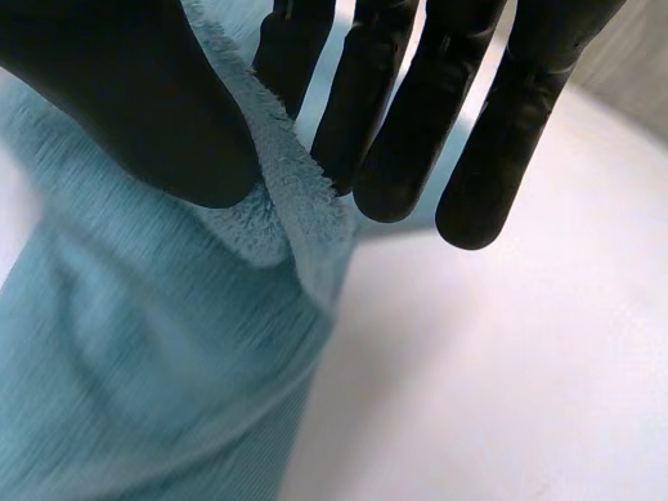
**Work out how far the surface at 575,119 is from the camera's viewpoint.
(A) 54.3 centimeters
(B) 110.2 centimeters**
(A) 54.3 centimeters

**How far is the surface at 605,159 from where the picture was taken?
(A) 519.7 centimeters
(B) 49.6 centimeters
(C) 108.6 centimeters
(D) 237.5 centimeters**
(B) 49.6 centimeters

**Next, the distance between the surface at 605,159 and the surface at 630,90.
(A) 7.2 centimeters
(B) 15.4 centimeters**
(B) 15.4 centimeters

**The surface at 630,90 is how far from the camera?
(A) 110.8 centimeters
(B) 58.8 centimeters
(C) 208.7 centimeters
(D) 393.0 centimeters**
(B) 58.8 centimeters

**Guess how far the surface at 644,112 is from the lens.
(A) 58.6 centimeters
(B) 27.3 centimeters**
(A) 58.6 centimeters

